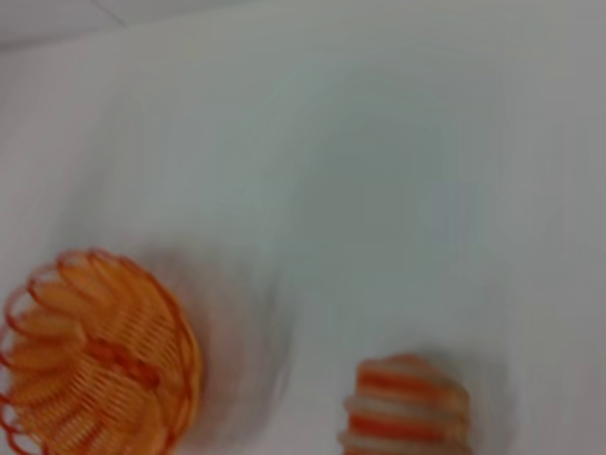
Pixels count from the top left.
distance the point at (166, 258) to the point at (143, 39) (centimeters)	22
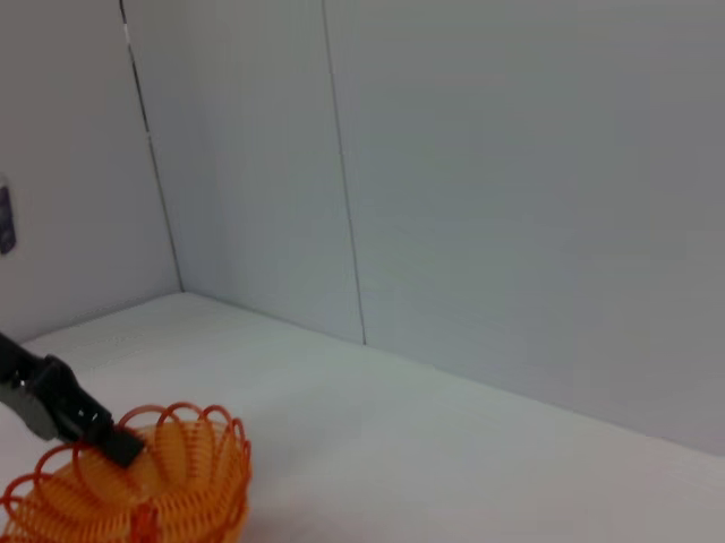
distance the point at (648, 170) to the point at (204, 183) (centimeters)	55
